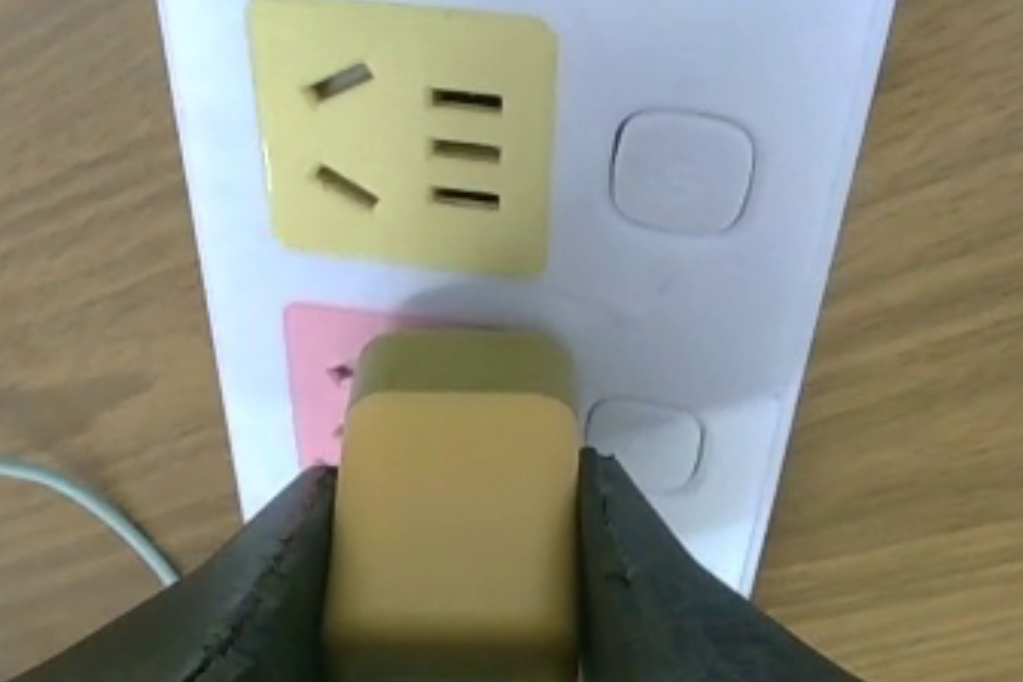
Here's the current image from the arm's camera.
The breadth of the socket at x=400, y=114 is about 0.033 m.
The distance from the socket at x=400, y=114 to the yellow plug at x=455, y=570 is 0.049 m.
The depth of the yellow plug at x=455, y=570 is 0.121 m.
